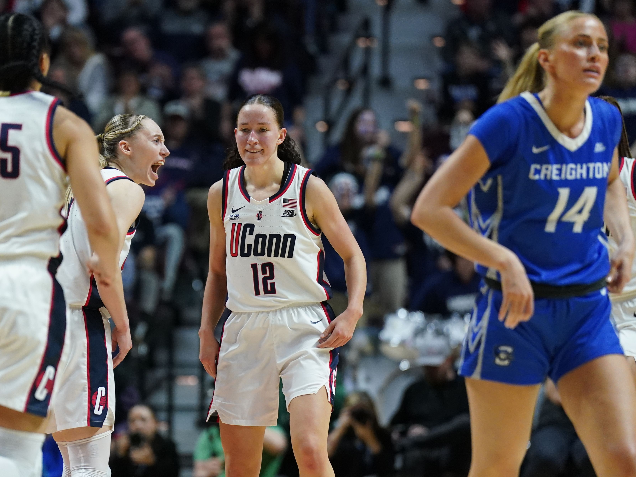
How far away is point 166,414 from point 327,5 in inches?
407

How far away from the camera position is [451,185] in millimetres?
7161

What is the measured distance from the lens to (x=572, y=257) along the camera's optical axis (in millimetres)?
7276

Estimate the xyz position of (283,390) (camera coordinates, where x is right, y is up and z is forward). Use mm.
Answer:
(-178, -776, 9039)

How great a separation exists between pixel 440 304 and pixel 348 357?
108 cm

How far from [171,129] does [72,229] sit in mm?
12646

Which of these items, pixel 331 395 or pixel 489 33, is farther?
pixel 489 33

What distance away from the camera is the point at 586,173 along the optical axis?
730 centimetres

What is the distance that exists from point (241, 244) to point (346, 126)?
11.4 meters

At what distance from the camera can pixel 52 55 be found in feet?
75.9

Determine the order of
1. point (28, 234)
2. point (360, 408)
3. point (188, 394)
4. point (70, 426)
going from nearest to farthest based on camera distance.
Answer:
point (28, 234)
point (70, 426)
point (360, 408)
point (188, 394)

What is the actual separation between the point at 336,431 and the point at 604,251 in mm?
7561

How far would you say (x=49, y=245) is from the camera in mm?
6732

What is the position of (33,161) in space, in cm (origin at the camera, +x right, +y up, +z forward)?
(-107, 29, 667)

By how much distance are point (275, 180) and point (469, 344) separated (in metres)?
2.20

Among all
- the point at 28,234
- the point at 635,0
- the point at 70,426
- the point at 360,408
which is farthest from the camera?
the point at 635,0

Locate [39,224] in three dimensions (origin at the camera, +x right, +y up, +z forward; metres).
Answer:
(-1.05, 0.05, 6.67)

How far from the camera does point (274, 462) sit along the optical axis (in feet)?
48.2

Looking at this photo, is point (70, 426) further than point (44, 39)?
Yes

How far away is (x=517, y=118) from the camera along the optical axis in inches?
287

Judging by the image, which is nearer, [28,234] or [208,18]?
[28,234]

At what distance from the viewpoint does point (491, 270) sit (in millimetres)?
7404

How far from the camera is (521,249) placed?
7.28 metres
